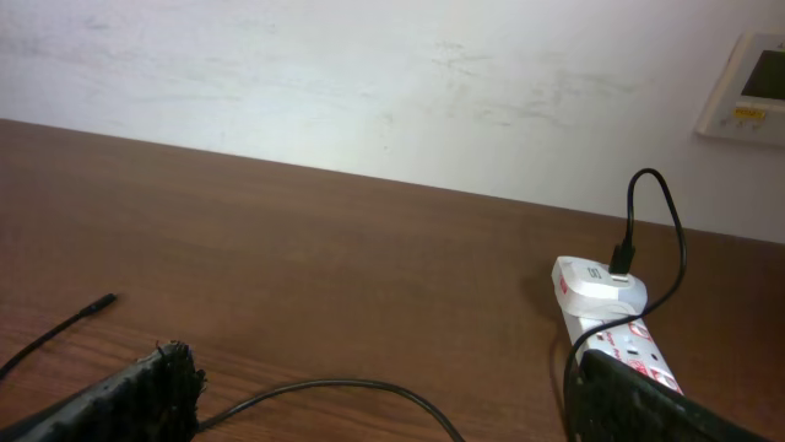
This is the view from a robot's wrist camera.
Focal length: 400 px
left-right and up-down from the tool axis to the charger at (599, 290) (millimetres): 179 to the right; 125 down
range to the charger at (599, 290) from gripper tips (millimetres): 305
